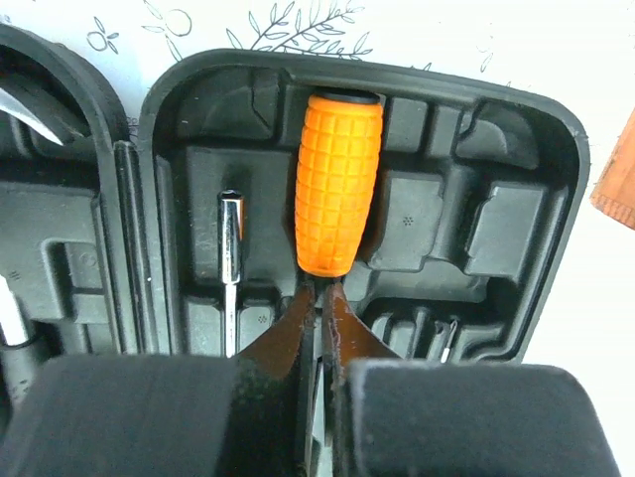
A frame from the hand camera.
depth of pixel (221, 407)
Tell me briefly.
The camera sees pixel (221, 407) at a depth of 3.1cm.
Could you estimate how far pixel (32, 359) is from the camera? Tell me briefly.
The z-distance from the camera to pixel (32, 359) is 14.1cm.
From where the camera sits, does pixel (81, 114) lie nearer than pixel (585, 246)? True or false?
True
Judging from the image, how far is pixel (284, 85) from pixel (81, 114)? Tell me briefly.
Straight-line distance, pixel (284, 85) to pixel (81, 114): 5.6cm.
